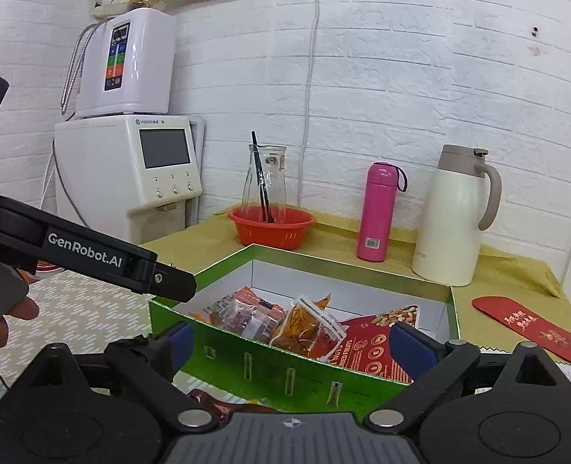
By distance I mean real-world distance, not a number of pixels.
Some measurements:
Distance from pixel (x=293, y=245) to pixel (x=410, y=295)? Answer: 31.9cm
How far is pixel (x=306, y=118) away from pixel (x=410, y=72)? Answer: 26.5cm
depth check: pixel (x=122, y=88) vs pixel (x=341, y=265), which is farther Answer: Pixel (x=122, y=88)
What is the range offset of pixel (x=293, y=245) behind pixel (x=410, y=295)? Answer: 28.2cm
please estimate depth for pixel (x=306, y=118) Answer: 73.3cm
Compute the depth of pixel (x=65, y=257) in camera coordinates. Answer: 11.3cm
